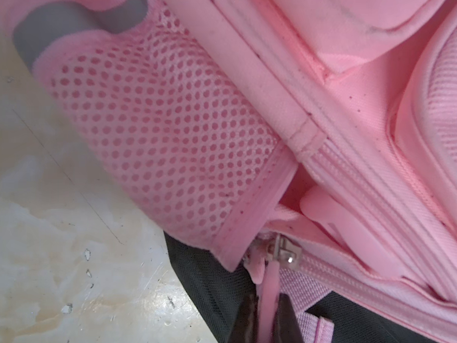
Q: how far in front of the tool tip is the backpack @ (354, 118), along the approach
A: about 2.6 cm
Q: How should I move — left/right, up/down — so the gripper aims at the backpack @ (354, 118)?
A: right: 3.4 cm, up: 6.2 cm
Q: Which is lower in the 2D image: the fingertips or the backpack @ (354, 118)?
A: the fingertips
